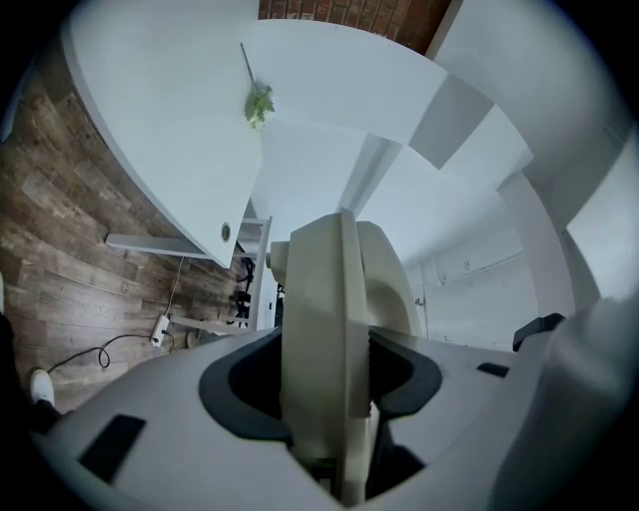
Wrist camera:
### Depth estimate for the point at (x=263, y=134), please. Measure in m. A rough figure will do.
0.67 meters

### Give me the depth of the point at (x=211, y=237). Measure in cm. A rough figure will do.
33 centimeters

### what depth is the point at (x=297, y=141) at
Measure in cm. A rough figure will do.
72 centimeters

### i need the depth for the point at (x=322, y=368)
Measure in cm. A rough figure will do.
7 centimeters

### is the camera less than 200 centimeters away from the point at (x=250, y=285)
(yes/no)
No

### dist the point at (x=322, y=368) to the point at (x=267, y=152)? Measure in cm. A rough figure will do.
104 centimeters

